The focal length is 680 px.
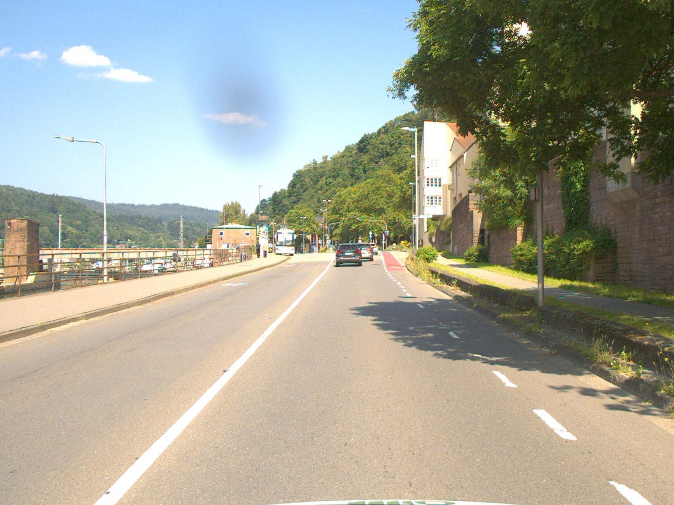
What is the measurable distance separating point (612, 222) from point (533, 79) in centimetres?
1468

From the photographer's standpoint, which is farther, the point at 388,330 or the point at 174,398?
the point at 388,330

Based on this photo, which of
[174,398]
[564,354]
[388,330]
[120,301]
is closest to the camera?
[174,398]

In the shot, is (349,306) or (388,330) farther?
(349,306)

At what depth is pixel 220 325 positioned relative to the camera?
13482 mm

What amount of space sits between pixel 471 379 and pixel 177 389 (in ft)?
10.7

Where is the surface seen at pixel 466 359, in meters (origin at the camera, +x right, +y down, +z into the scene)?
(1.75, 1.38, 9.16)

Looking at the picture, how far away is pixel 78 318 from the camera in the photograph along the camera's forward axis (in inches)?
593

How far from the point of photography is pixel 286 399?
22.7 feet

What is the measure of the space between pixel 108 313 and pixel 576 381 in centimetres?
1220

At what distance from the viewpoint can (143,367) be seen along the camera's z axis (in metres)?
9.04

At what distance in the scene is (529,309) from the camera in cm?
1407

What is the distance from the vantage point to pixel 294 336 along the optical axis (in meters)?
11.5

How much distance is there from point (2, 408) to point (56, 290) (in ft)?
46.8

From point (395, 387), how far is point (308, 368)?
1.63 m

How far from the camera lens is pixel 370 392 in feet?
23.8

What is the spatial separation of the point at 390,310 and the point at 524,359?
270 inches

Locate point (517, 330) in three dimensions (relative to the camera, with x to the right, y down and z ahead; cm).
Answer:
(329, 135, 1227)

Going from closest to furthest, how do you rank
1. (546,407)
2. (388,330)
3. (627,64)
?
(546,407) < (627,64) < (388,330)

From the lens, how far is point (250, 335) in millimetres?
11670

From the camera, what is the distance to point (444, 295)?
20420 millimetres

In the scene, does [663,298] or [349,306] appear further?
[349,306]

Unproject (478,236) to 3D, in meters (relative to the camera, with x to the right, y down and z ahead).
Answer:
(9.12, -0.97, 43.60)
